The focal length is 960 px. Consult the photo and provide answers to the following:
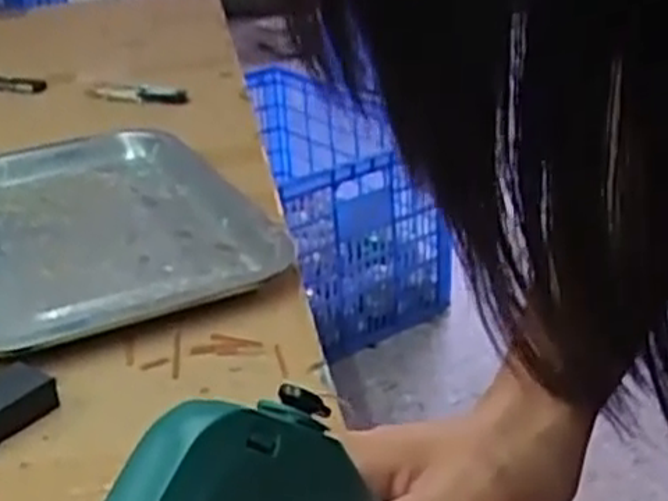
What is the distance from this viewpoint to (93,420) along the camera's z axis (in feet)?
1.564

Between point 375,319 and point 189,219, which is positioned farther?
point 375,319

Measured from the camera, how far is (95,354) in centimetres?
51.9

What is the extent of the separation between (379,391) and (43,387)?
4.823 feet

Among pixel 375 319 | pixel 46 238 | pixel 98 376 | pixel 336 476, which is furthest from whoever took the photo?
pixel 375 319

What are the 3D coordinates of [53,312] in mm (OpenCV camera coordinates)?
(-167, 37, 569)

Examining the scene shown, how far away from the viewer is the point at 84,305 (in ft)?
1.874

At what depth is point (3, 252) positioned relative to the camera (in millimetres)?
636

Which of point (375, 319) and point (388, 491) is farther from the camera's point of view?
point (375, 319)

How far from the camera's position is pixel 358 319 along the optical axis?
201.7 centimetres

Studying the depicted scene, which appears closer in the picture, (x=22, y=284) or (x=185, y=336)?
(x=185, y=336)

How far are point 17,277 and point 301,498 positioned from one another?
414 mm

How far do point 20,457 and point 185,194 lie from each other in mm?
298

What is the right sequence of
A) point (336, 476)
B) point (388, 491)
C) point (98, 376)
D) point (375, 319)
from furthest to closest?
point (375, 319) > point (98, 376) > point (388, 491) > point (336, 476)

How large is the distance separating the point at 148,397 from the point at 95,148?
0.354 m

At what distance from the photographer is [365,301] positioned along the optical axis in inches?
80.95

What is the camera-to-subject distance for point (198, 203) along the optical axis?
68.1 cm

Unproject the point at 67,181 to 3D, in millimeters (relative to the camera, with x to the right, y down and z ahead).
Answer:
(-212, -55, 758)

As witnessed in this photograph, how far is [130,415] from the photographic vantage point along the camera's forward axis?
0.478 metres

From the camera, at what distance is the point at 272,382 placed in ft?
1.620

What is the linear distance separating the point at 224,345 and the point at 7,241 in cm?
21.7

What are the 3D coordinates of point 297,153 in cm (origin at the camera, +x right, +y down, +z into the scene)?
(-7.0, -18.4, 182.6)

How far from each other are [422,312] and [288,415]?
6.145 ft
